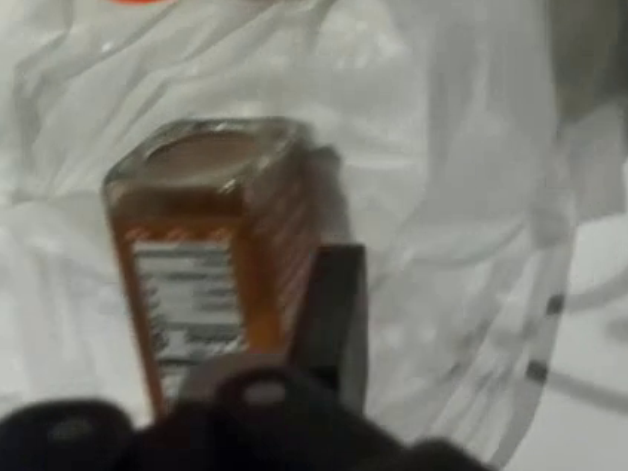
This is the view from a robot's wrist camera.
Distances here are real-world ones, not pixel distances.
If I drew a straight line from the spot at pixel (616, 103) to the spot at pixel (141, 225), how long would it be? No need to be exact. Spell it out.
Five inches.
Given the brown jar at pixel (192, 291) and the spot at pixel (434, 31), return the one farther from the camera. It may not be in the frame, in which case answer "unknown".
The brown jar at pixel (192, 291).
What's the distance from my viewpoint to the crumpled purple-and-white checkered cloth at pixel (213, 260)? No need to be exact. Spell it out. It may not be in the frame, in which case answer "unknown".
unknown
